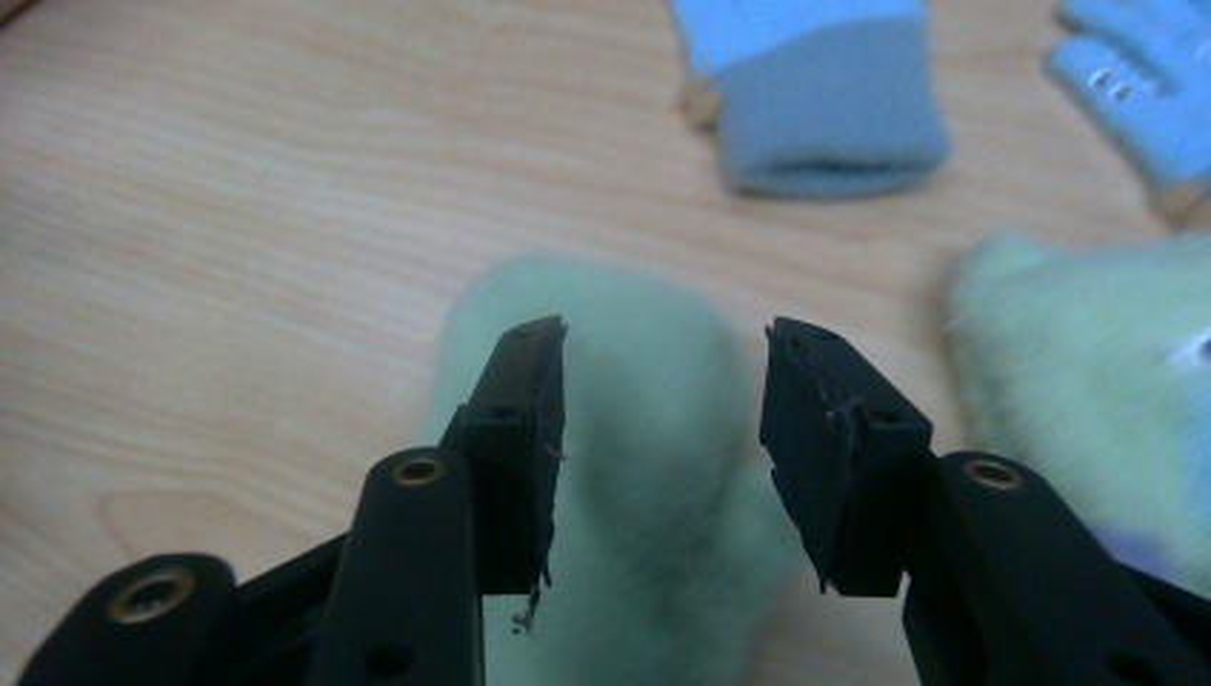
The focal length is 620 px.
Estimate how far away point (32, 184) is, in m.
0.184
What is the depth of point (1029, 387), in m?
0.122
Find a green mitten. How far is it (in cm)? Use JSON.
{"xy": [675, 550], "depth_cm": 11.9}
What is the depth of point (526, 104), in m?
0.194
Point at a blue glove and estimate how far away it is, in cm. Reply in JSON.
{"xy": [809, 67], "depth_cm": 17.7}
